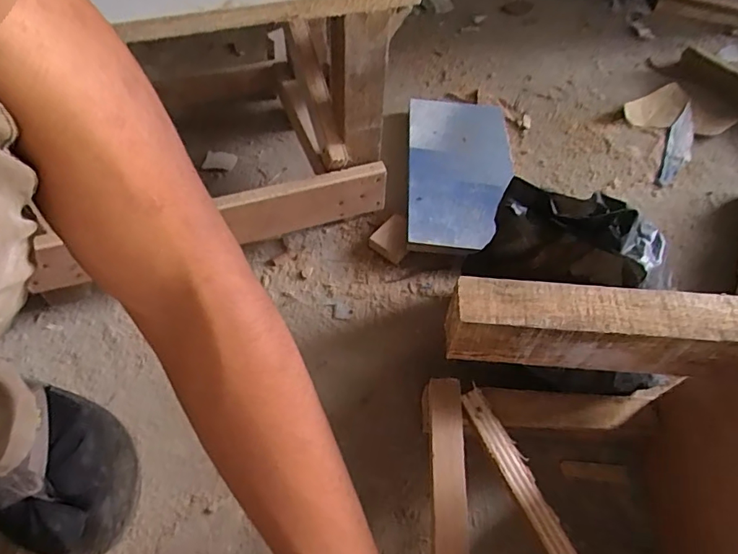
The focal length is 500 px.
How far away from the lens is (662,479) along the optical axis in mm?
418

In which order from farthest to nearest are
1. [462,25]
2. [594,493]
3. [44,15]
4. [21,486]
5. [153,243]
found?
1. [462,25]
2. [594,493]
3. [21,486]
4. [153,243]
5. [44,15]

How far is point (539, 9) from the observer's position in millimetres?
898

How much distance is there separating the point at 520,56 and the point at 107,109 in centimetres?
80.6

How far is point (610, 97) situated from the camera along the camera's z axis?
769 millimetres

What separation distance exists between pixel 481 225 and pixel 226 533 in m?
0.401

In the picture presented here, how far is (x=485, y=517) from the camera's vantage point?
43.2 centimetres

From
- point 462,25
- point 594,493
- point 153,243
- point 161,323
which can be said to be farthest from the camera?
point 462,25

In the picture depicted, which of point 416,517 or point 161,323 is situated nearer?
point 161,323

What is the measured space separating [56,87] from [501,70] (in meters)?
0.767

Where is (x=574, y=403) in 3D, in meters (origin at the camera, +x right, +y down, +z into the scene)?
(0.178, 0.109, 0.431)

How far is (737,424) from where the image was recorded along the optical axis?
38.2 centimetres

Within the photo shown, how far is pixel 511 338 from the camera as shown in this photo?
0.293 metres

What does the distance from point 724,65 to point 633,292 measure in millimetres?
773

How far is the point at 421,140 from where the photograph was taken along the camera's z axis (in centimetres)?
65.5

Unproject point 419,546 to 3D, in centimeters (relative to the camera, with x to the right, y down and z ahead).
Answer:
(4.2, 22.3, 41.2)

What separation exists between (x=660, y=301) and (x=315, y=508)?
229mm

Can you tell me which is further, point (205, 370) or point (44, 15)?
point (205, 370)

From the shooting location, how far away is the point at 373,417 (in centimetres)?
47.6

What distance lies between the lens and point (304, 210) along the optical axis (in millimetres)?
517

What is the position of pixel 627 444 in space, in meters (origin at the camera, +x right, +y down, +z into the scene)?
(0.228, 0.148, 0.439)

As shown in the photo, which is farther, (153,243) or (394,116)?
(394,116)

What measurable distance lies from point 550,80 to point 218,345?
737mm
